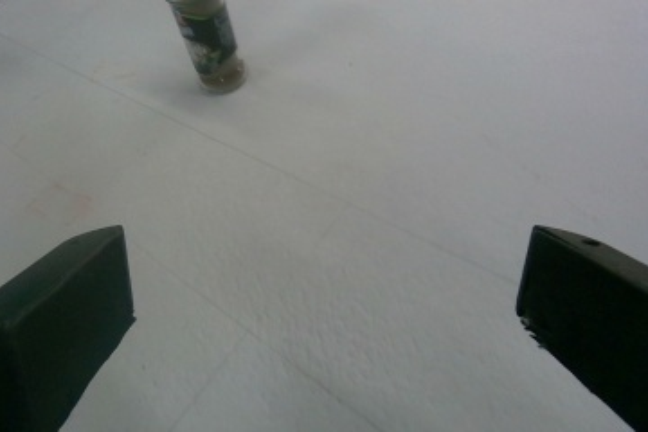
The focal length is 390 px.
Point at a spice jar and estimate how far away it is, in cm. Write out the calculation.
Location: (220, 56)
Edge pixels: (189, 49), (233, 32)
Apparent size = sqrt((233 - 189)^2 + (49 - 32)^2) = 47 px
Physical size: about 3.4 cm
Depth = focal length * physical size / apparent size = 390 * 3.4 / 47 = 28.2 cm
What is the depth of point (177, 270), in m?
0.23
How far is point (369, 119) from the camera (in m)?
0.27
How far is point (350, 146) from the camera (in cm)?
25.9
